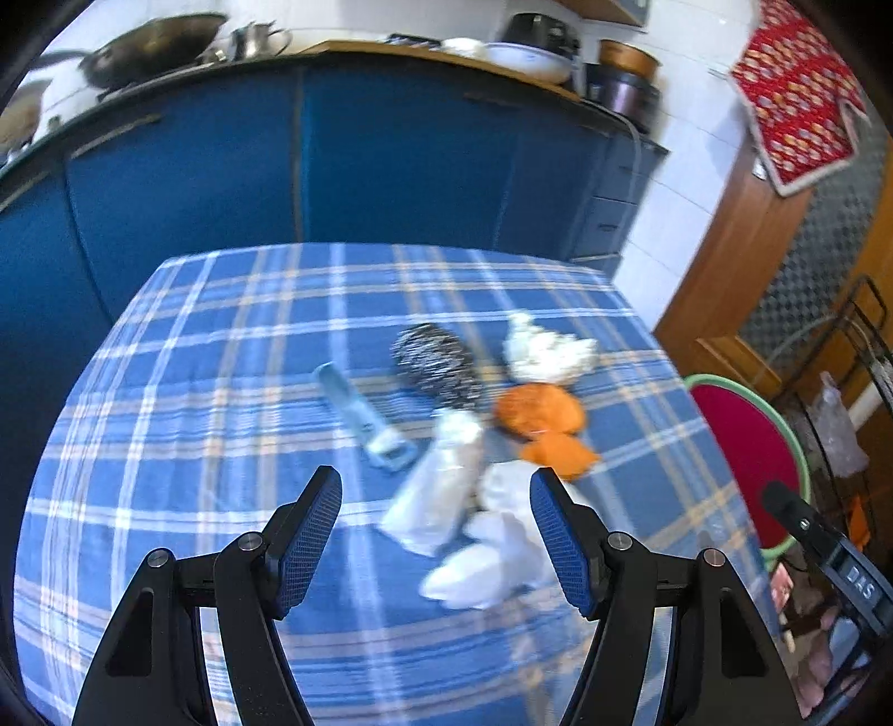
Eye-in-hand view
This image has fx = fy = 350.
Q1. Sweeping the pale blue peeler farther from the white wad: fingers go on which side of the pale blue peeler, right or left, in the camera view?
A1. Right

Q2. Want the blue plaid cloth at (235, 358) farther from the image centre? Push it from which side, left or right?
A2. Right

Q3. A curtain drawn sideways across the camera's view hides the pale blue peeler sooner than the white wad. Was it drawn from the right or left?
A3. Left

